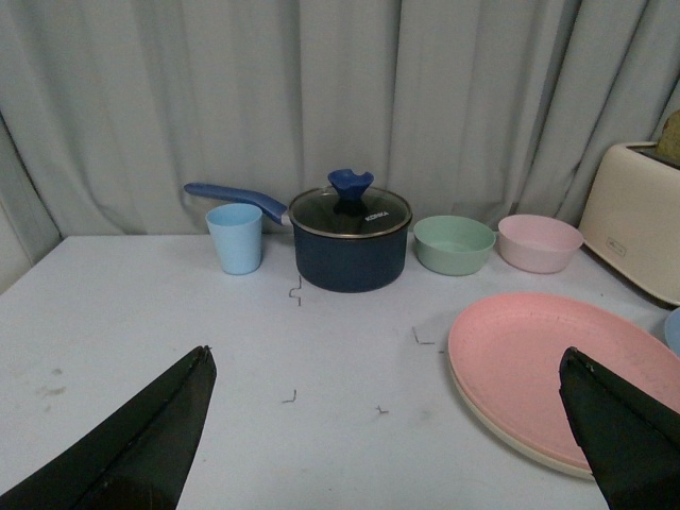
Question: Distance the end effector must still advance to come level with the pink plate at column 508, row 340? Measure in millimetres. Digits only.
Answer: 284

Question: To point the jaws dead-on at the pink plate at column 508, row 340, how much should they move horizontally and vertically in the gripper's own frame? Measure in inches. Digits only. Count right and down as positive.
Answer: [+7.0, +9.5]

